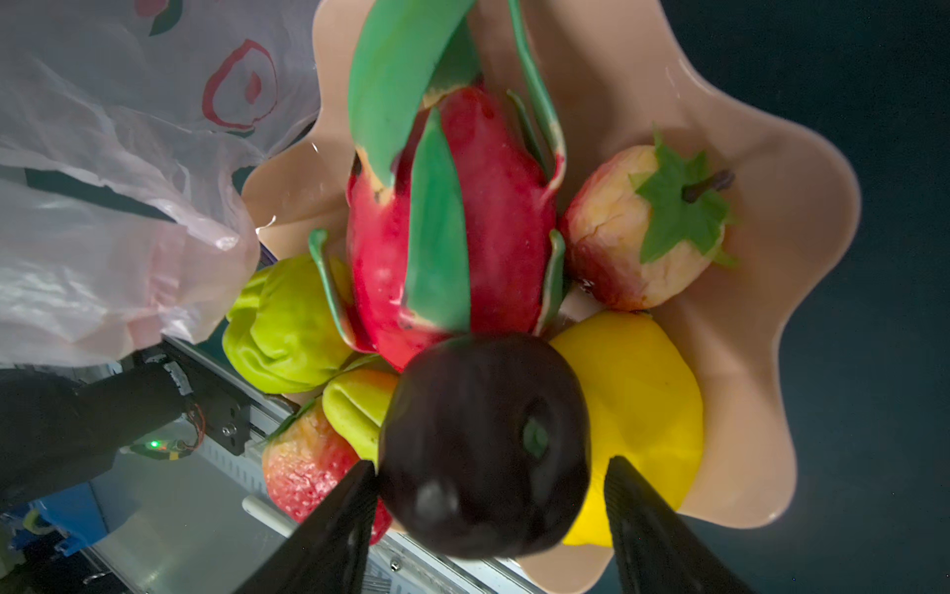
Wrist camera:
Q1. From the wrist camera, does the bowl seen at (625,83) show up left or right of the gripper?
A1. right

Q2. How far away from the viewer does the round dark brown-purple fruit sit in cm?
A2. 8.0

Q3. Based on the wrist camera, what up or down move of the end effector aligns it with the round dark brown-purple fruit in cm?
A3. up 2.4

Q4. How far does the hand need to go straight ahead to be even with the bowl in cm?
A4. 7.5

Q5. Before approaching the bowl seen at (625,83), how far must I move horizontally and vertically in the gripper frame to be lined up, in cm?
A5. right 5.2; up 9.5

